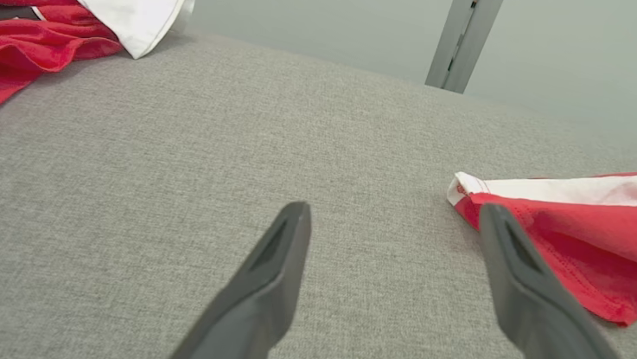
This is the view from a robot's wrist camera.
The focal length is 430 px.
> quick check: the spot at (516, 44) or the spot at (248, 230) closer to cam?
the spot at (248, 230)
> Could you estimate how far the spot at (132, 274) is from the camera (centimeters)? Round it.
~19 cm
> In this picture, how far from the camera is the spot at (470, 321) (centimeters)? Round it.
~20 cm
